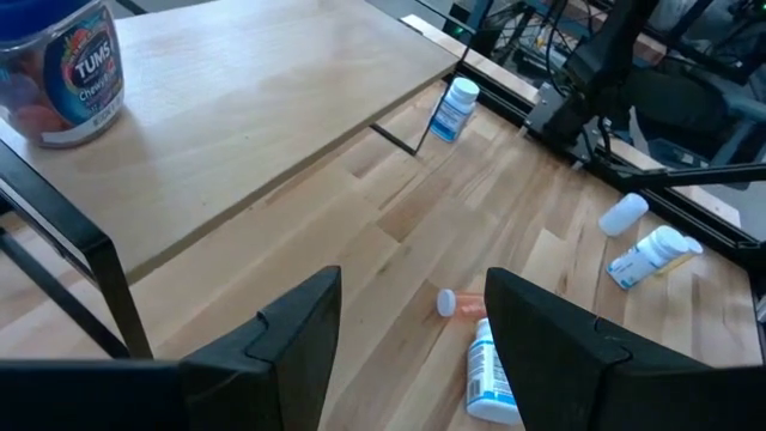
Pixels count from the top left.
Suppose the gripper picks items starting from the bottom of the frame and working up. Which of the white-capped medicine bottle seen at 459,105 or the white cap seen at 445,298 does it pick second?
=> the white-capped medicine bottle
Plotting raw top-origin pixel (x, y) centers on a standard y-up chart, which point sits nearer the chart's bottom, the white cap seen at 445,298 or the white-capped medicine bottle seen at 459,105?
=> the white-capped medicine bottle
